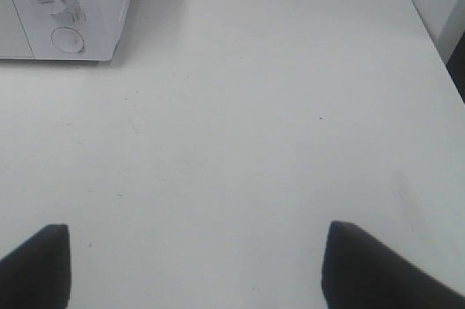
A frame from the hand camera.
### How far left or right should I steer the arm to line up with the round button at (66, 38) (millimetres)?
138 mm to the left to line up with the round button at (66, 38).

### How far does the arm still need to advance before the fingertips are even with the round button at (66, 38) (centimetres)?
The round button at (66, 38): 40.9 cm.

